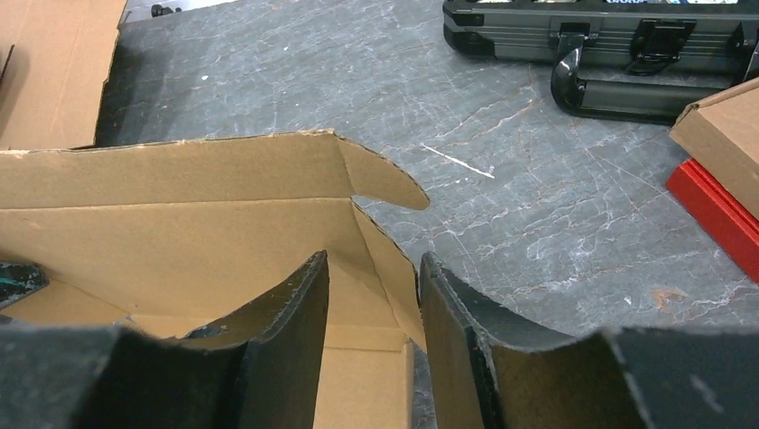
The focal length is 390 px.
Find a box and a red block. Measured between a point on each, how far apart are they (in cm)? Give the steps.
Box: at (201, 192), depth ≈ 14.4 cm
Red block: at (726, 219), depth ≈ 23.2 cm
Offset across the image ≈ 27.7 cm
Depth offset = 23.2 - 14.4 = 8.8 cm
Distance = sqrt(offset across the image^2 + depth offset^2) = sqrt(27.7^2 + 8.8^2) = 29.1 cm
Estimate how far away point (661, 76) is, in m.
0.307
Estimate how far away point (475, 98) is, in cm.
34.5
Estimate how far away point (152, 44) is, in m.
0.497
